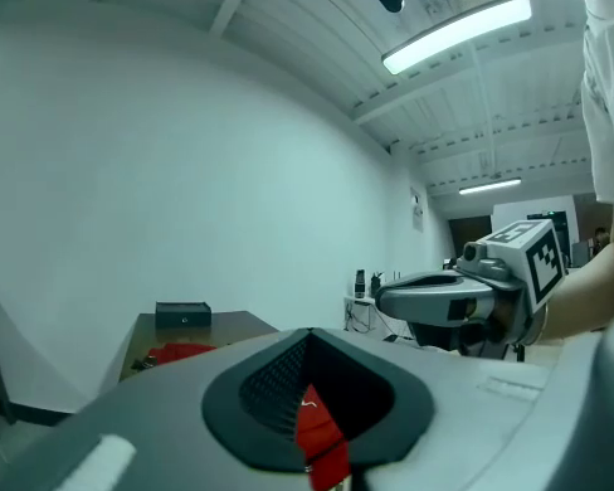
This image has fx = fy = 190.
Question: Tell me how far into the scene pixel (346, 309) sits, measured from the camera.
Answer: I'd estimate 170.2 centimetres.

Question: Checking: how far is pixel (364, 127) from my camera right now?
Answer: Pixel (364, 127) sits about 211.2 centimetres away.

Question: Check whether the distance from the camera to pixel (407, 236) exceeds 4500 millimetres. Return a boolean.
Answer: False

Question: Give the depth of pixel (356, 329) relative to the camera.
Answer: The camera is 168.2 centimetres from pixel (356, 329).

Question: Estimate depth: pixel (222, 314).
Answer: About 95.8 centimetres.

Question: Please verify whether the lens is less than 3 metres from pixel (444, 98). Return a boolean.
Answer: True

